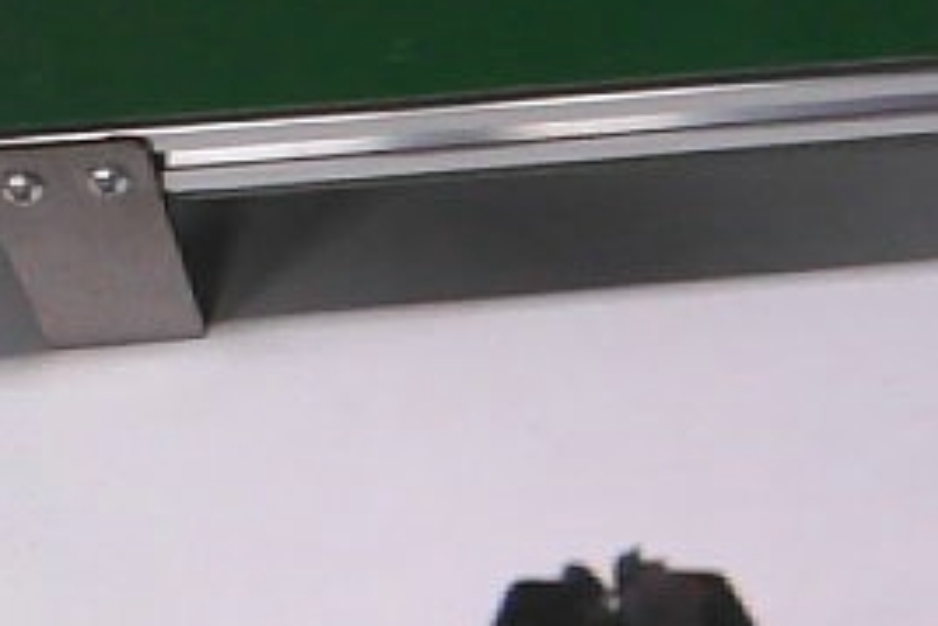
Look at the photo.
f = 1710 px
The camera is 0.323 m above the work surface.
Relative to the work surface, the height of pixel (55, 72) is 0.068 m.
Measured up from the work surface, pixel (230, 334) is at 0.000 m.
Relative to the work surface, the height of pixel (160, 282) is 0.022 m.
